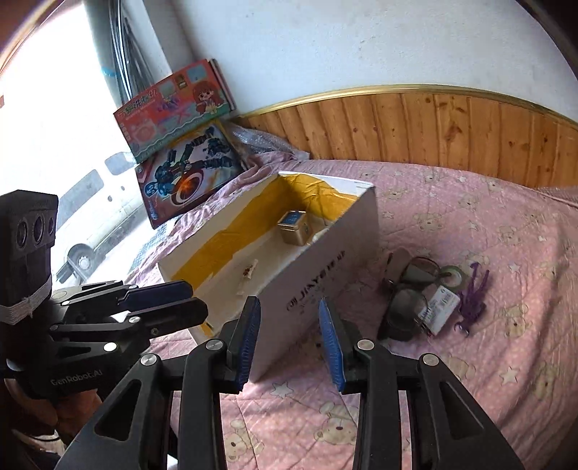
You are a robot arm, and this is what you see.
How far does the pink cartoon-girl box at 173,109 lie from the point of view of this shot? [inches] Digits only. 26.9
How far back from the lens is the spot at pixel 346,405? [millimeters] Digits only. 199
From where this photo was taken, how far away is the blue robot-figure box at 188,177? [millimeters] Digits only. 782
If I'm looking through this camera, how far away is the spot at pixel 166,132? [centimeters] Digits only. 70.8
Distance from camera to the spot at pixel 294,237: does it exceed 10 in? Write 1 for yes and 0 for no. 1
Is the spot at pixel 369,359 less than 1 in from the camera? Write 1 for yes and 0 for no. 0
